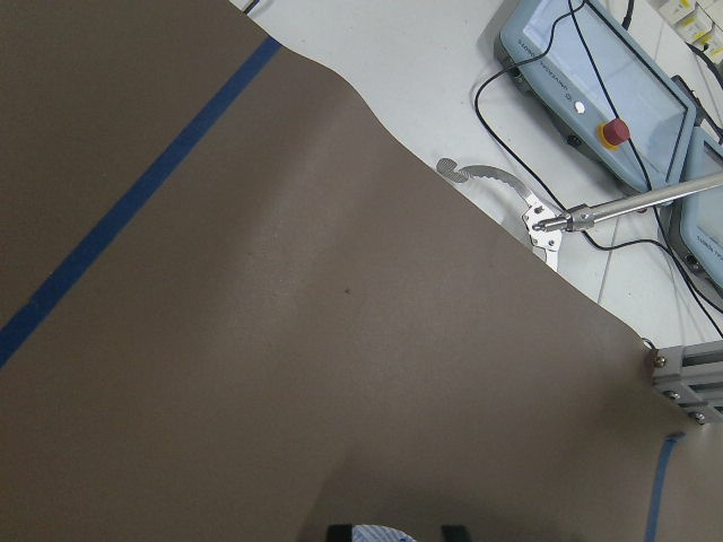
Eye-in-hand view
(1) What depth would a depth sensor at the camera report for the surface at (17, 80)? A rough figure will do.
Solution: 250 millimetres
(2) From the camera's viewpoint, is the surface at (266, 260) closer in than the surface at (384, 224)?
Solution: yes
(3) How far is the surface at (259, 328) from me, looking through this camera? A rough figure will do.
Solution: 273 millimetres
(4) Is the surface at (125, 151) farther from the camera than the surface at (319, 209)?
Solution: no
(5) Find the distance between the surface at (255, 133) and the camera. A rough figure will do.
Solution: 306 millimetres
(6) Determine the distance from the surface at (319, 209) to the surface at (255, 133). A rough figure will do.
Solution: 57 millimetres
